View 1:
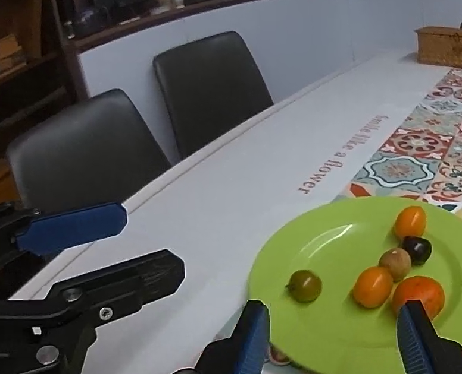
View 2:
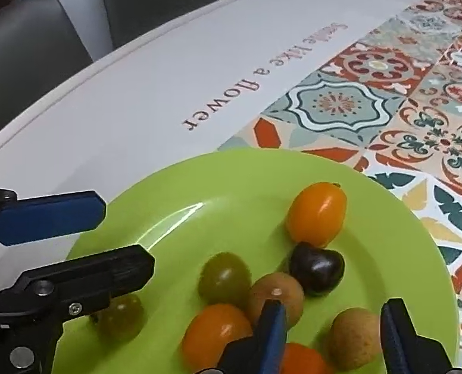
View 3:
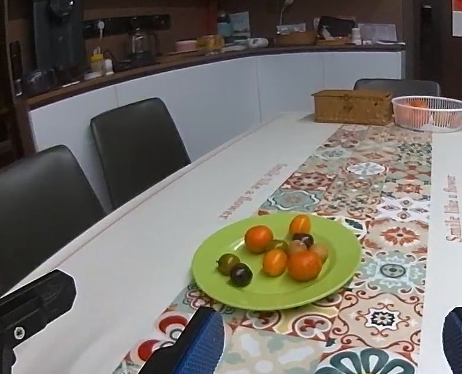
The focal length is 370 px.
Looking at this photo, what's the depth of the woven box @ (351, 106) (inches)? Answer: Estimated at 44.8 inches.
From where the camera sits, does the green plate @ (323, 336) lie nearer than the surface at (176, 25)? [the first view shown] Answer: yep
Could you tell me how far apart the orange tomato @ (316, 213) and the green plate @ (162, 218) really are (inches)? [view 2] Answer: I'd say 3.9 inches.
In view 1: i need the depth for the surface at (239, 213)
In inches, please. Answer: It's 18.0 inches away.
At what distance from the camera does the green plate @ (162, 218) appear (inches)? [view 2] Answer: Estimated at 9.0 inches.
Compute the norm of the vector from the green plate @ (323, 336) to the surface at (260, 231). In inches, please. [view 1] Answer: Straight line: 6.8 inches.
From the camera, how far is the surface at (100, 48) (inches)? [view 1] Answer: Roughly 37.6 inches.
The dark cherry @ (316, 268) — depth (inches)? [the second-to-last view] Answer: It's about 6.7 inches away.
